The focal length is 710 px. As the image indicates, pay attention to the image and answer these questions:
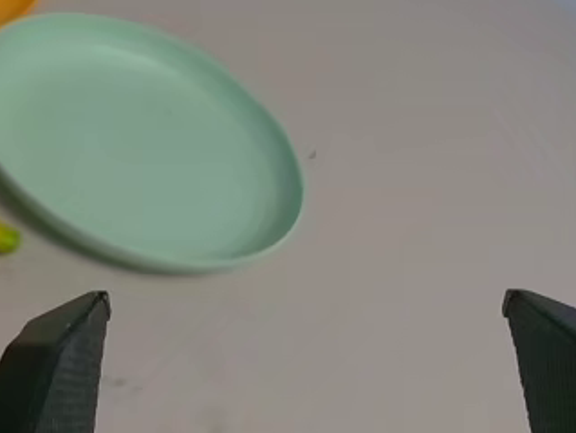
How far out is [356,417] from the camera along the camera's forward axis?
0.348 meters

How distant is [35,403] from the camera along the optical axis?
8.8cm

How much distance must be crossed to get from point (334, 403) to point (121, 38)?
0.834 feet

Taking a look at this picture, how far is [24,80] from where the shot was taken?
0.383m

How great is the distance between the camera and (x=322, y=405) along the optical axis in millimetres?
343

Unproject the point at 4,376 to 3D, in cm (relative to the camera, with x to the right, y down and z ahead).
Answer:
(-3.8, 2.2, 9.3)

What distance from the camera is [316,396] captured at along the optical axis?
13.63 inches

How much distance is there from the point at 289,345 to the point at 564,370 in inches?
10.19

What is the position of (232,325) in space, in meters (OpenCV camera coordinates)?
(-0.028, 0.054, 0.350)

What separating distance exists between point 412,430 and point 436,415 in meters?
0.021

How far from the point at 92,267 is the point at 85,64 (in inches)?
5.73

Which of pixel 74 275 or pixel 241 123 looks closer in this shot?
pixel 74 275

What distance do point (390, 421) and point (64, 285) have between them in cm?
17.5

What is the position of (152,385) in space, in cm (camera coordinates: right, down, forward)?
(-5.9, 7.4, 30.4)

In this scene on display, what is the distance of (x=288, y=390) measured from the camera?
13.34 inches

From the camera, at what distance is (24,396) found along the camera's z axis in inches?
3.52

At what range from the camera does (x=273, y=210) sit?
41.0cm

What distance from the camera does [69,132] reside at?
0.379 metres

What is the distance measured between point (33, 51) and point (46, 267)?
0.466 feet
